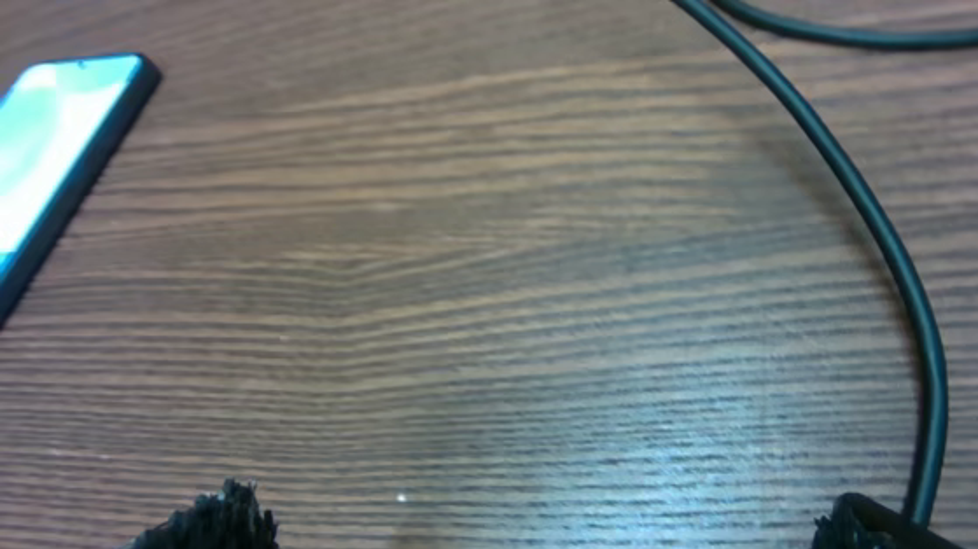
In the camera's picture, would you move the gripper up or down to point at the phone at pixel (76, 98)? Tell me briefly.
Up.

How far to the left or right of where the gripper is pointing is the phone at pixel (76, 98)? Tell me briefly.
Around 20.2 cm left.

